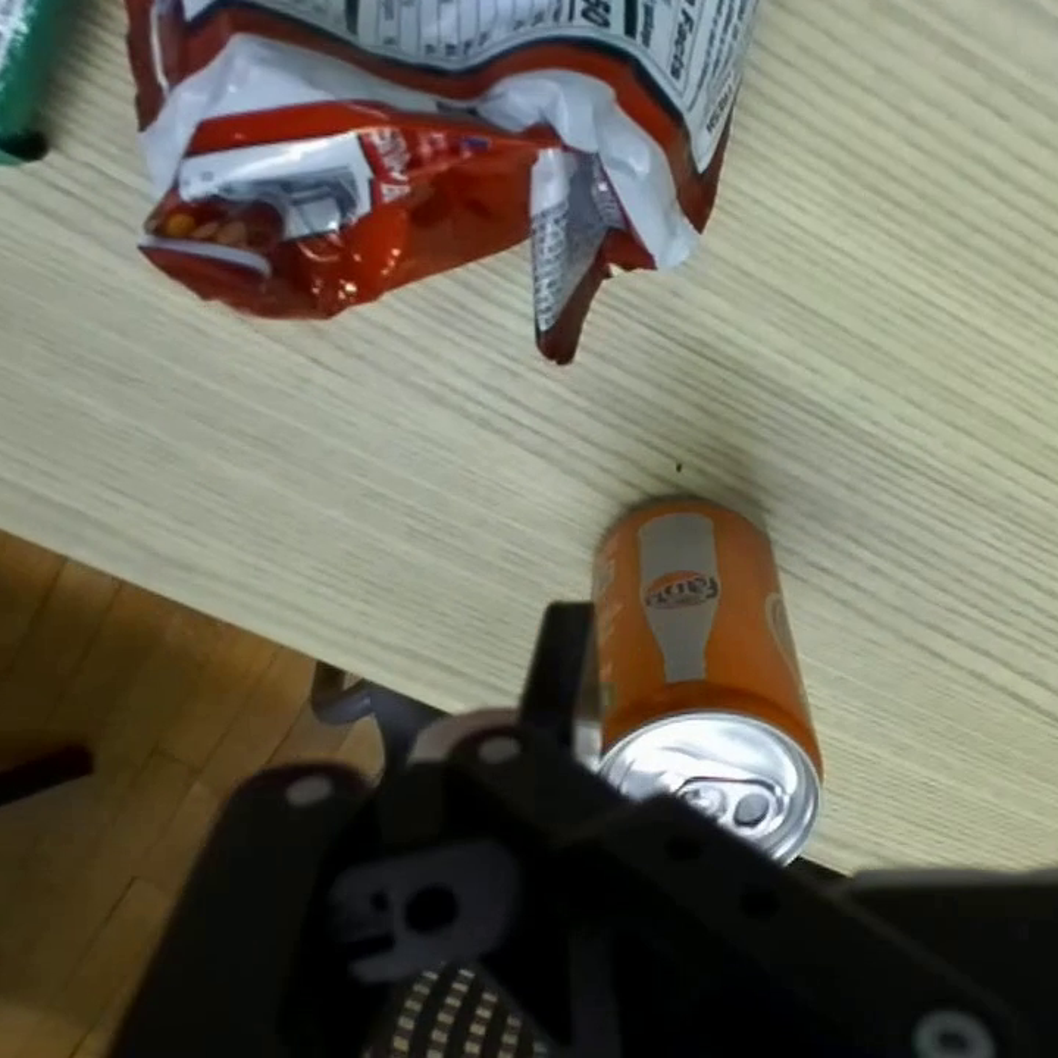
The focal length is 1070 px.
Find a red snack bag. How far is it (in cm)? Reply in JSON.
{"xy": [385, 137], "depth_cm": 18.7}
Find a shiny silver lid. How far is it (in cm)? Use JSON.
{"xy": [717, 758], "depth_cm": 23.8}
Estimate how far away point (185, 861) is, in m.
1.345
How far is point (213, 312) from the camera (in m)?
0.291
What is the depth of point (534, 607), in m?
0.338
